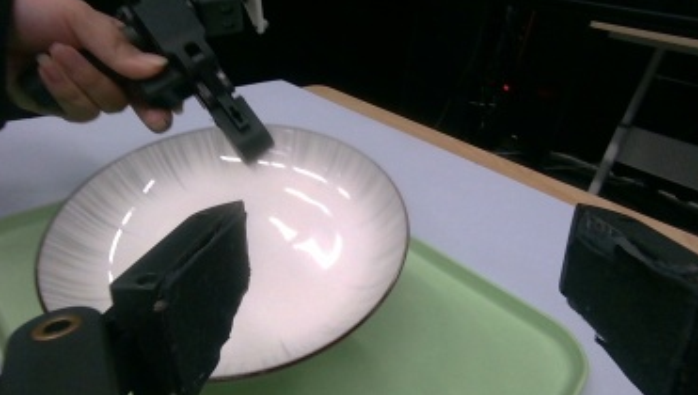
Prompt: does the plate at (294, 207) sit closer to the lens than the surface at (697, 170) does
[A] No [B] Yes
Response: B

